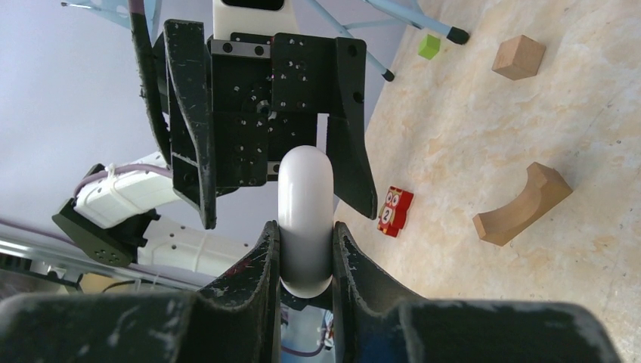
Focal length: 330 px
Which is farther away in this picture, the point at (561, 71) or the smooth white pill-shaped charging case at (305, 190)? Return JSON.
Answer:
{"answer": "point at (561, 71)"}
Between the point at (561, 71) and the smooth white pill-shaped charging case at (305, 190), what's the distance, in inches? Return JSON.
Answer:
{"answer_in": 11.5}
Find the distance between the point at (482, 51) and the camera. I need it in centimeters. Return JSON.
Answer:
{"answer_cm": 41.5}
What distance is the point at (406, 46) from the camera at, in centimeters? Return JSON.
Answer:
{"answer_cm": 68.7}
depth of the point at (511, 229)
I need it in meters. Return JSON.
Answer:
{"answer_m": 0.276}
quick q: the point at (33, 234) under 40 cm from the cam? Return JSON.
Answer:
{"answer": false}
